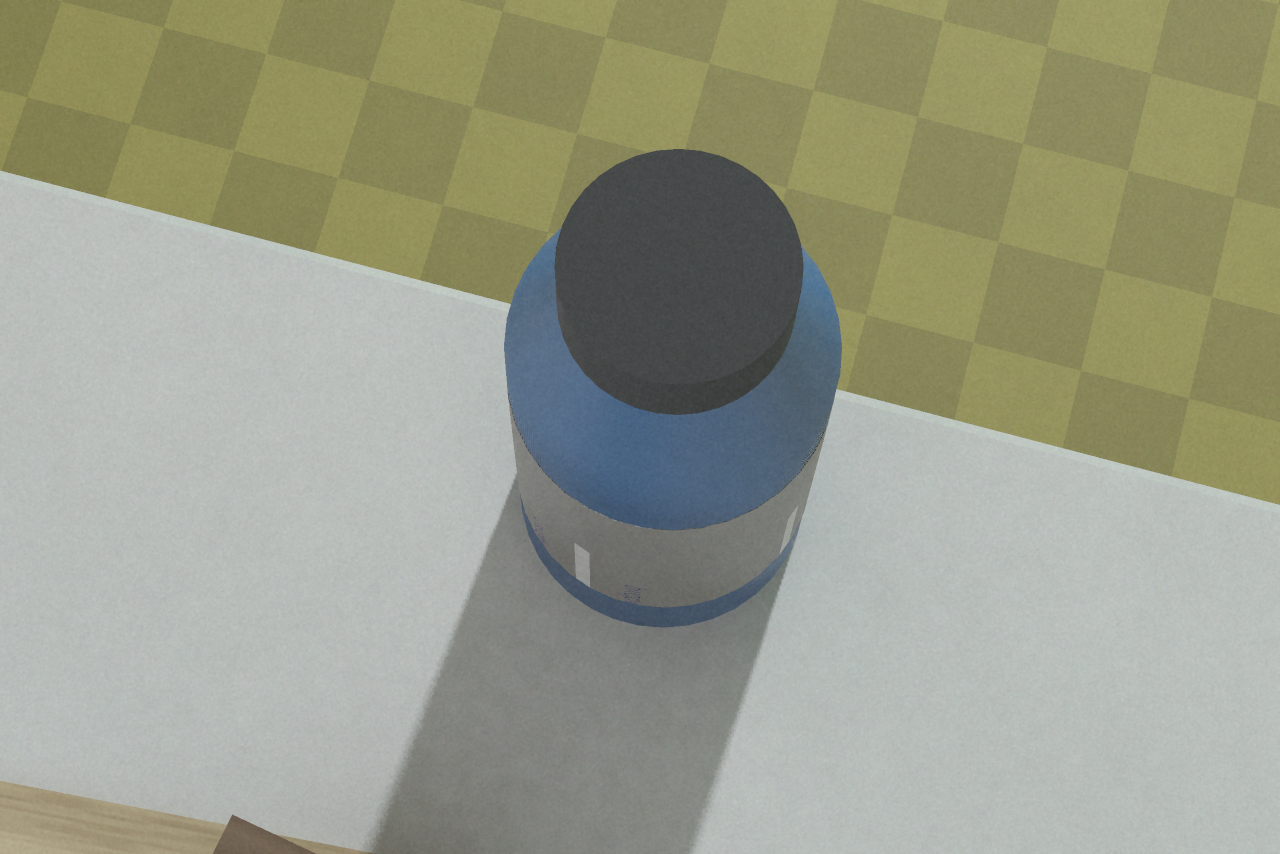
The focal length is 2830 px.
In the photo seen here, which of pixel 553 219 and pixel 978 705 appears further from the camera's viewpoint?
pixel 553 219

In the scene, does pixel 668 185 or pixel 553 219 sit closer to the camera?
pixel 668 185

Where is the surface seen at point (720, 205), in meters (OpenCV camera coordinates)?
(0.010, -0.027, 0.343)

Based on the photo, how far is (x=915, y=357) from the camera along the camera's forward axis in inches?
47.38

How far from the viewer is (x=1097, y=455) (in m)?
1.192

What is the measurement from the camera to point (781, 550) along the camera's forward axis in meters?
0.423

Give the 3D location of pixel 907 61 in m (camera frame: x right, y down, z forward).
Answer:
(0.117, -0.160, 1.241)

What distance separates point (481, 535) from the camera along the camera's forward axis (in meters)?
0.440

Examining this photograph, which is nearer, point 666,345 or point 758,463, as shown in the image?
point 666,345

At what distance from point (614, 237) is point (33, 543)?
0.139 m

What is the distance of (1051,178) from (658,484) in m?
0.889

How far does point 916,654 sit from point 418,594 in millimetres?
77

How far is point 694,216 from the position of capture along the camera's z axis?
343 mm

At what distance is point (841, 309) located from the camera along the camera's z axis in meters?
1.209

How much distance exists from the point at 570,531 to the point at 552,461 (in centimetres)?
3.0

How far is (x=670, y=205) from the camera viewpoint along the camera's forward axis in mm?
343

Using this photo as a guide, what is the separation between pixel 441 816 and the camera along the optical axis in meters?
0.428
